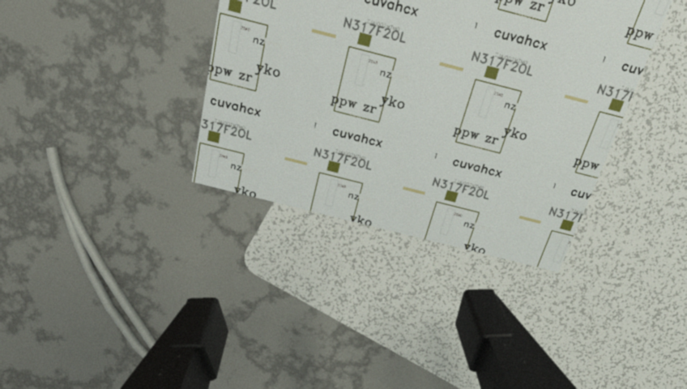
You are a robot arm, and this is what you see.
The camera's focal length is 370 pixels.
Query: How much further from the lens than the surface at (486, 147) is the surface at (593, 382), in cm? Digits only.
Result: 3.1
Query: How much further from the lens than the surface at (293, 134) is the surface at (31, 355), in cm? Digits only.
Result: 3.7
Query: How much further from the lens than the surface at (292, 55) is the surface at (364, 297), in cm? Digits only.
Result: 3.0
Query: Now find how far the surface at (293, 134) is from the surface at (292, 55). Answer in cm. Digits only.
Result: 3.9
